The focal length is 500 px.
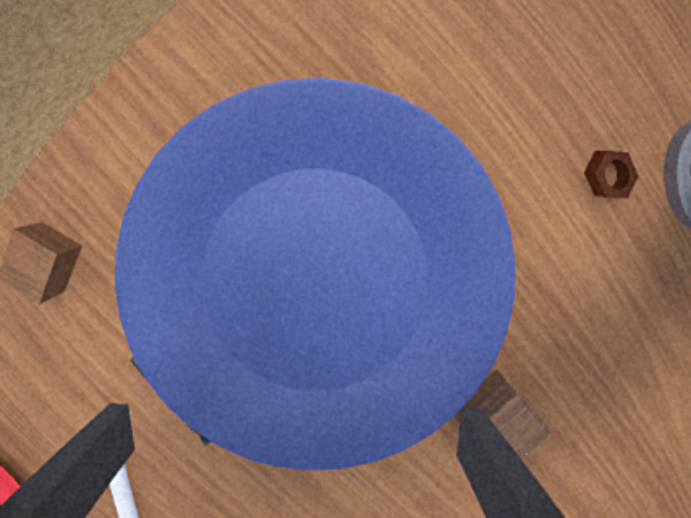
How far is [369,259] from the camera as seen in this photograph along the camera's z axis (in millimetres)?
319

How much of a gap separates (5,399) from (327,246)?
11.44 inches

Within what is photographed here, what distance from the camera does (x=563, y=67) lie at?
306 mm

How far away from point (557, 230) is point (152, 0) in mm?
818

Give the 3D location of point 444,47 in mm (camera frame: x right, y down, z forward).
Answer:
(64, -138, 302)

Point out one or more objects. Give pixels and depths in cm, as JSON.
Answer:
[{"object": "plate", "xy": [314, 274], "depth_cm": 31.9}, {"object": "nut", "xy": [622, 174], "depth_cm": 31.2}, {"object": "block", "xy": [508, 413], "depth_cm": 29.9}]

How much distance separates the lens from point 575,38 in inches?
11.92

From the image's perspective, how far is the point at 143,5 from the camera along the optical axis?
77.6cm

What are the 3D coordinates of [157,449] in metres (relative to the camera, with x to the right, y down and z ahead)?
(-0.143, 0.143, 0.340)

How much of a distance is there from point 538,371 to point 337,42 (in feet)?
0.877

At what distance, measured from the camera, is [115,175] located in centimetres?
30.6

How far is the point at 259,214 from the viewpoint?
31.1 centimetres

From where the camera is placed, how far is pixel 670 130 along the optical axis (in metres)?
0.316

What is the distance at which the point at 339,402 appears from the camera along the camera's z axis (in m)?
0.332
